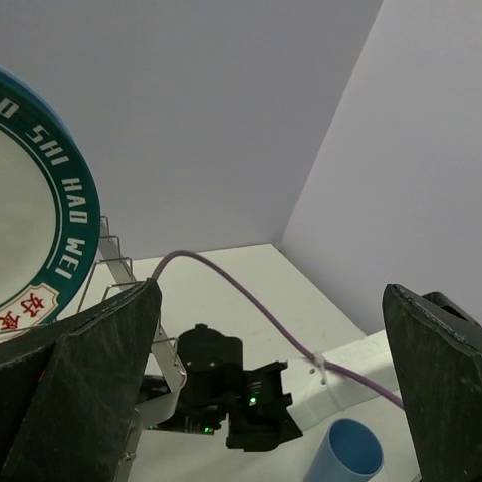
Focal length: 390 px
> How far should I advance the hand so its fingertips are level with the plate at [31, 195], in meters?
Depth-wise, along the approach, the plate at [31, 195] lies in front of the fingers by 0.115 m.
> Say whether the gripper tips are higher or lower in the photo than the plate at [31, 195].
The gripper tips are lower in the photo.
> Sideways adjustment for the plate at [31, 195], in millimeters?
The sideways correction needed to align the end effector with the plate at [31, 195] is 173 mm left.
